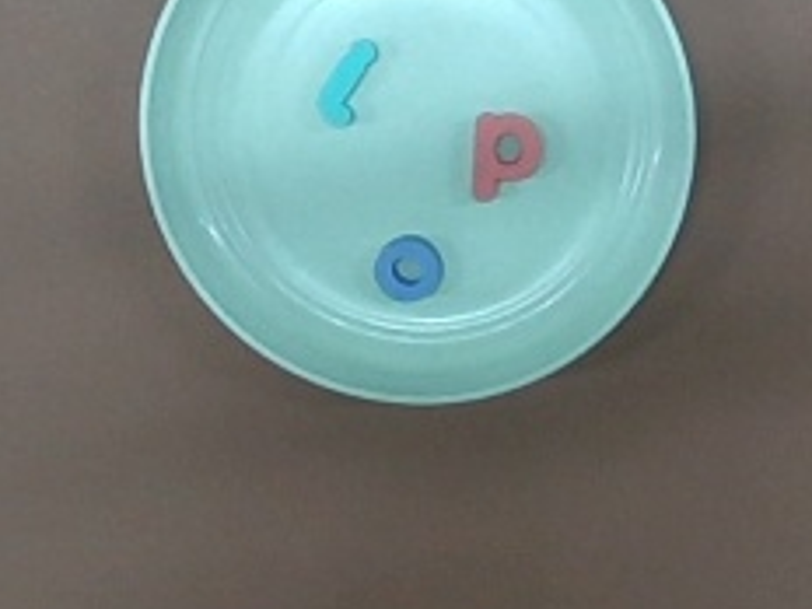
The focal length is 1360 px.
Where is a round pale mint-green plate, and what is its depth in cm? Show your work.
Location: (418, 92)
Opposite edges: (141, 127), (694, 127)
Apparent size = 694 - 141 = 553 px
Physical size: about 19.7 cm
Depth = focal length * physical size / apparent size = 1360 * 19.7 / 553 = 48.4 cm
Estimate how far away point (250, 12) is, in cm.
48.4
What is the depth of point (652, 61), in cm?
47.8
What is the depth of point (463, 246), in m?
0.512
